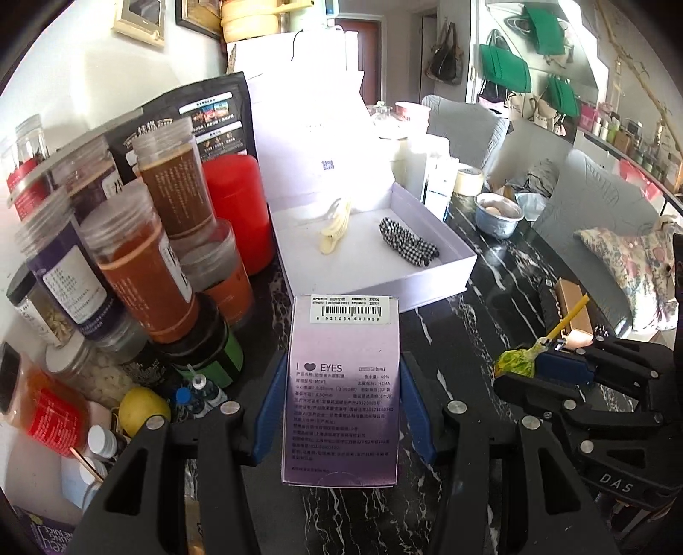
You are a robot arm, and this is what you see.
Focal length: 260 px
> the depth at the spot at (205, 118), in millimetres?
Its depth is about 282 millimetres.
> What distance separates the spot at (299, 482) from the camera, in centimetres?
Depth: 8.9 centimetres.
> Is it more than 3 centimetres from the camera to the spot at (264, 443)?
yes
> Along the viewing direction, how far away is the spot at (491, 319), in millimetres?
Roughly 291 millimetres from the viewpoint.
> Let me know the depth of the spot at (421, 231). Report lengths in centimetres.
I'd say 38.7 centimetres.
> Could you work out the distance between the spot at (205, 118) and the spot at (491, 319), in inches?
It comes to 18.9 inches.
